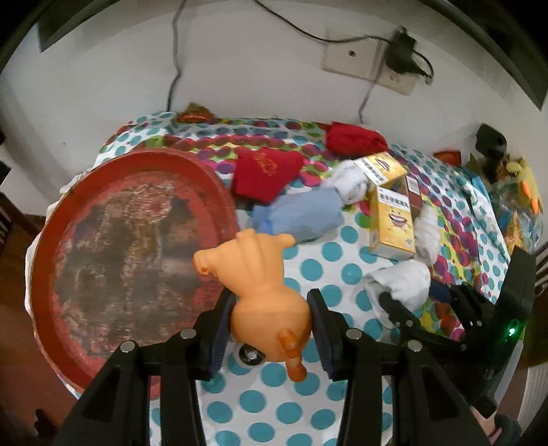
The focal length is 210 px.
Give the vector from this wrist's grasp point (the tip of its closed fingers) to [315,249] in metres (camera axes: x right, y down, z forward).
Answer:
(0.049, -0.020, 0.094)

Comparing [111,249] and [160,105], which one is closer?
[111,249]

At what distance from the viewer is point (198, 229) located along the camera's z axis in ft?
0.754

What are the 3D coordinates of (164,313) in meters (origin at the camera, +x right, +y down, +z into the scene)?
(-0.105, 0.076, 0.181)

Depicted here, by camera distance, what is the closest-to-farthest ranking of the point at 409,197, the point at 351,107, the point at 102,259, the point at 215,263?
1. the point at 215,263
2. the point at 102,259
3. the point at 409,197
4. the point at 351,107

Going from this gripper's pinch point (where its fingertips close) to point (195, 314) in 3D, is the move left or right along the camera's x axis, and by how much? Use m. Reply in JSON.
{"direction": "left", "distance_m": 0.072}

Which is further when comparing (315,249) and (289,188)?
(289,188)

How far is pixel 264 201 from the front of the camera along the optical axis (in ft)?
0.751

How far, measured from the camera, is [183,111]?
1.117 feet

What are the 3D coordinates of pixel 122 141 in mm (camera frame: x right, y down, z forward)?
(-269, -172, 283)

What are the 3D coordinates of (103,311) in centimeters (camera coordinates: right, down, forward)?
(-19.0, 8.5, 17.2)

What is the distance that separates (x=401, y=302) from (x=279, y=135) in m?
0.301

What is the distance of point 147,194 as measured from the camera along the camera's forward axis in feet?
0.830

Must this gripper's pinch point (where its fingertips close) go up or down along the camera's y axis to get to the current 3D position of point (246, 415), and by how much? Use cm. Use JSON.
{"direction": "down", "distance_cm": 12.8}

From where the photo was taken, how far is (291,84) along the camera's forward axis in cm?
28.9

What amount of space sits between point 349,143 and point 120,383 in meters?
0.340

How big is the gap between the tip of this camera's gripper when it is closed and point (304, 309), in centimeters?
4.2

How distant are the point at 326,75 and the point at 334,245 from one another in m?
0.279

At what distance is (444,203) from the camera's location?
0.278 metres

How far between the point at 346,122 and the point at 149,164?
1.147 feet

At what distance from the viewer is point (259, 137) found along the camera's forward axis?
319 mm

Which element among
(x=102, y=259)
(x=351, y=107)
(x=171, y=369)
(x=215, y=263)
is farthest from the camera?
(x=351, y=107)

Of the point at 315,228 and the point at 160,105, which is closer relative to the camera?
the point at 315,228

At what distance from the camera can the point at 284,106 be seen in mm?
329

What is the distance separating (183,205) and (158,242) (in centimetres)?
5.6

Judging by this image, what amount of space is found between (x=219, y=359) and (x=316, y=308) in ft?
0.157

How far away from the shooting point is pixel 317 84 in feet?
0.925
